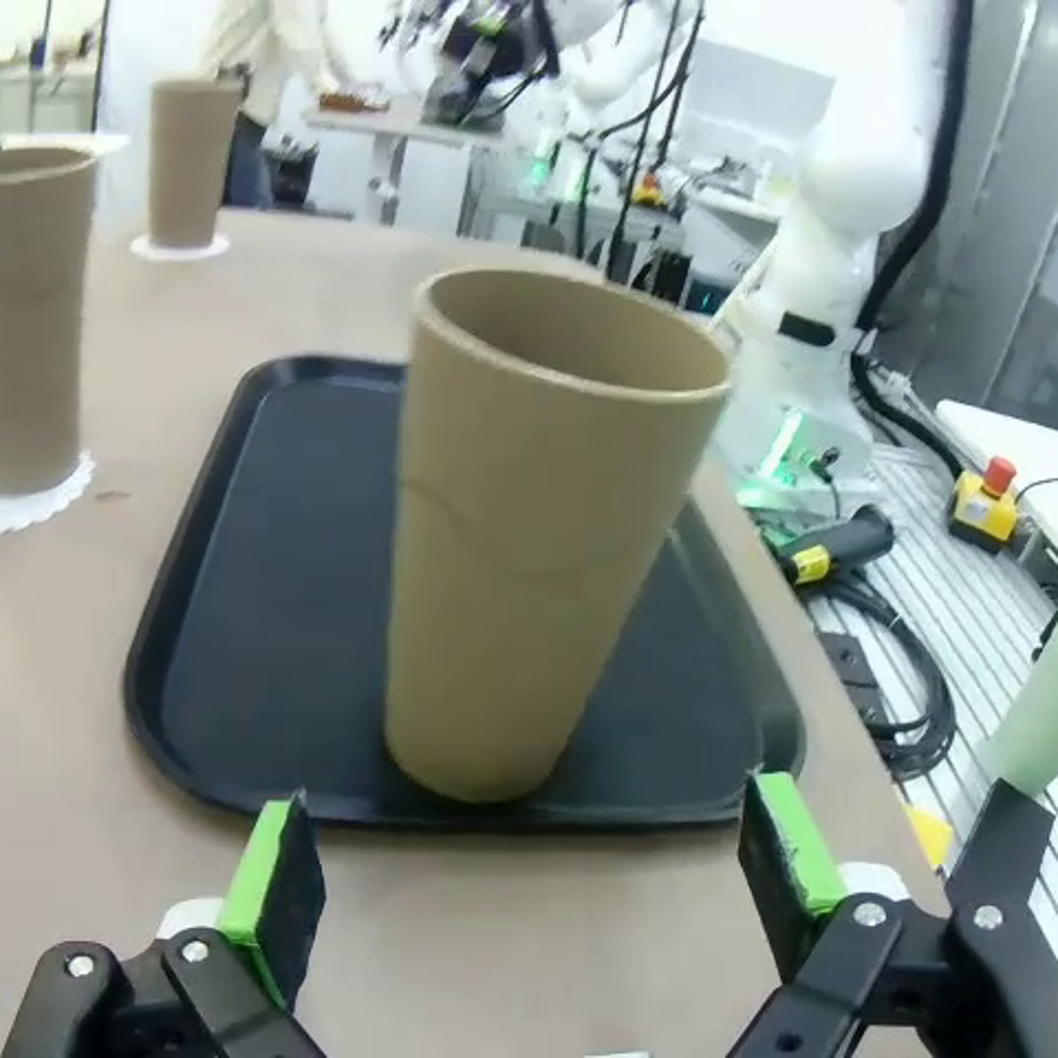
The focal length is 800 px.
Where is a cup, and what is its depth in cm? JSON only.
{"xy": [538, 532], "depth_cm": 18.0}
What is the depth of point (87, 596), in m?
0.300
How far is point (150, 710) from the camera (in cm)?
25.1
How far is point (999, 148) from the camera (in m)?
2.461
